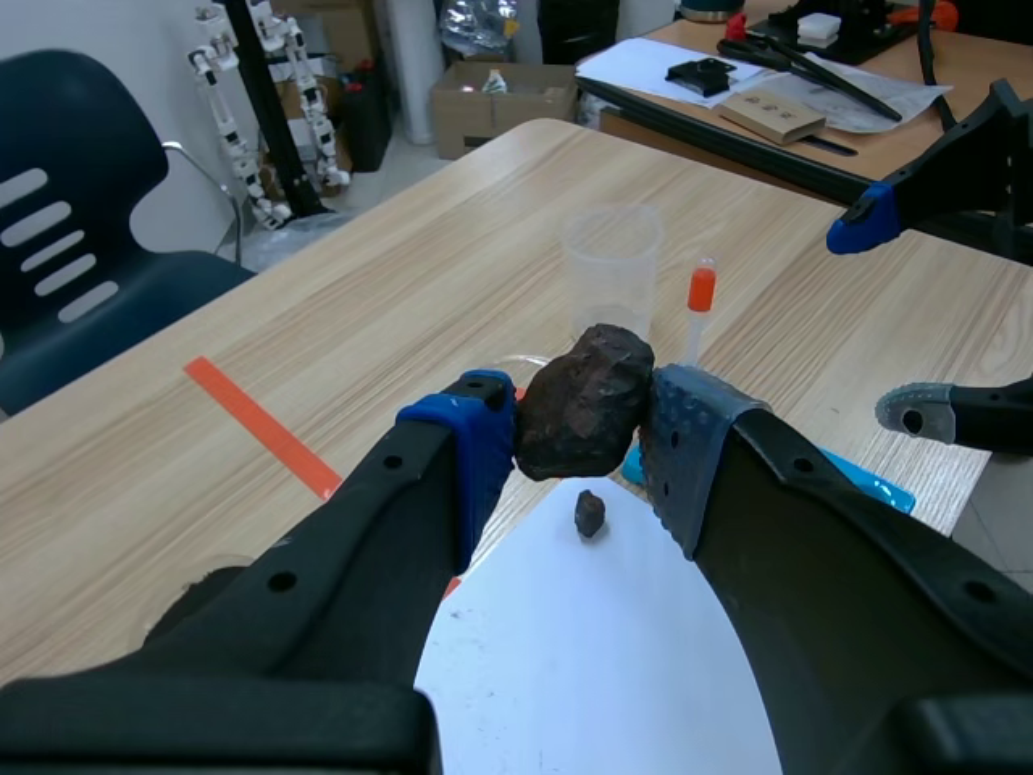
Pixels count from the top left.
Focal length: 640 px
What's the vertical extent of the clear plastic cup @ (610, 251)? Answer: 9.2 cm
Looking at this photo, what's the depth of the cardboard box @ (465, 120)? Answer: 210.2 cm
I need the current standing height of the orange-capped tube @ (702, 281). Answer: 15.2 cm
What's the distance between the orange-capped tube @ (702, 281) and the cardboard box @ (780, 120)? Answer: 57.6 cm
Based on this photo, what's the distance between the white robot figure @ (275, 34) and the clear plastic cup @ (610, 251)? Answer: 156.5 cm
